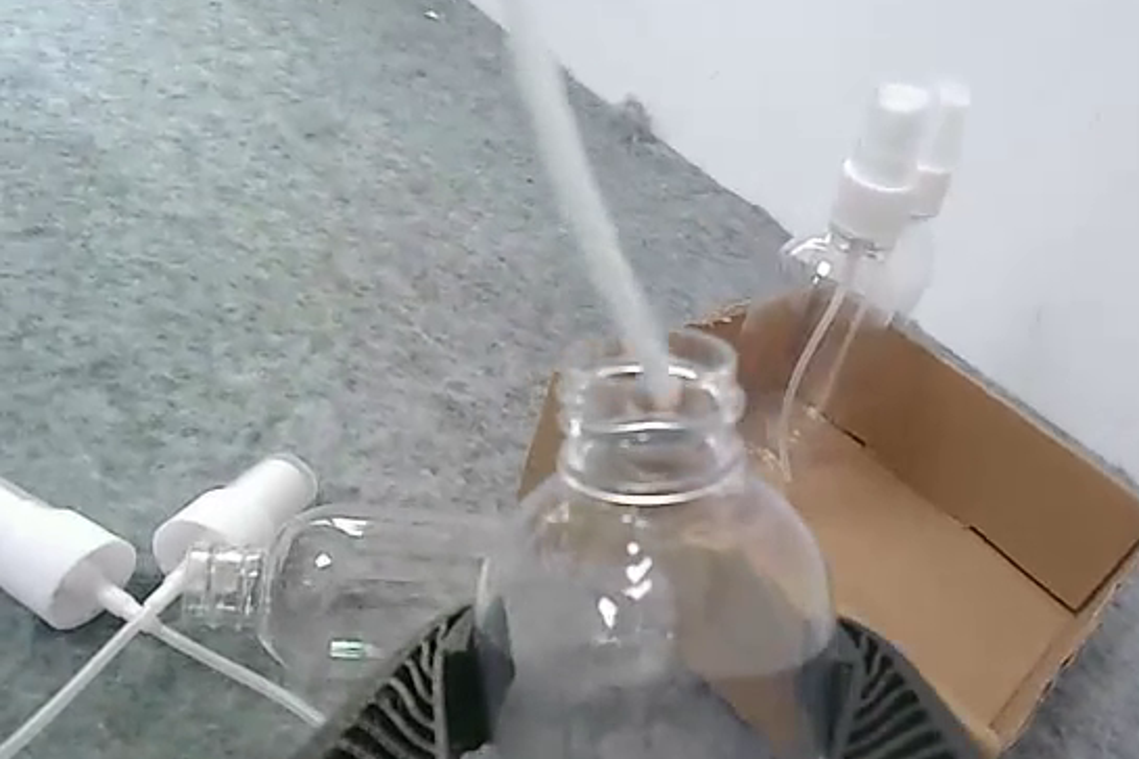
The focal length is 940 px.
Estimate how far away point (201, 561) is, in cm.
22.8
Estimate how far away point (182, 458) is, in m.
0.265
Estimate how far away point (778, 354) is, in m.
0.385
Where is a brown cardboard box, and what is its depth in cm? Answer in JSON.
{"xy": [977, 542], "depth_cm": 36.6}
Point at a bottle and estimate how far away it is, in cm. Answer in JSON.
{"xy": [657, 628], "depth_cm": 11.5}
